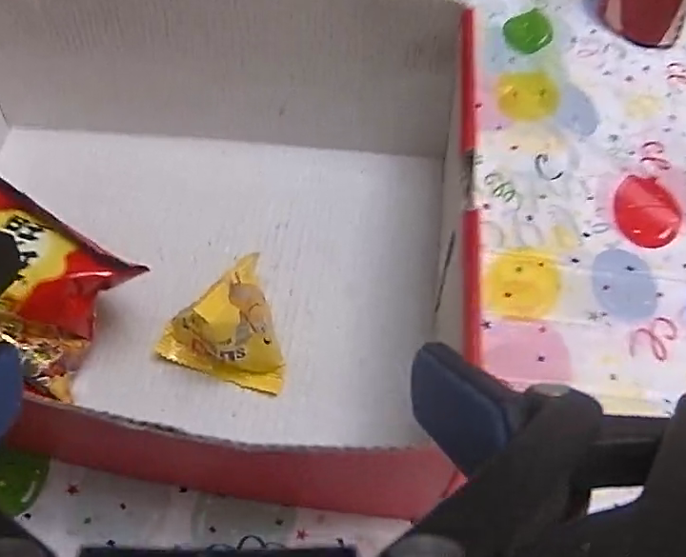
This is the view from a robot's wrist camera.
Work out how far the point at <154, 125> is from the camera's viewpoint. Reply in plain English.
The camera is 40.1 centimeters from the point at <154, 125>.
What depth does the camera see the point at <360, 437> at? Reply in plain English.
I'd say 31.4 centimeters.
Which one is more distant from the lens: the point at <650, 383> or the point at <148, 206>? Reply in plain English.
Farther: the point at <148, 206>
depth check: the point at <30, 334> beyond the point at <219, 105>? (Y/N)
N
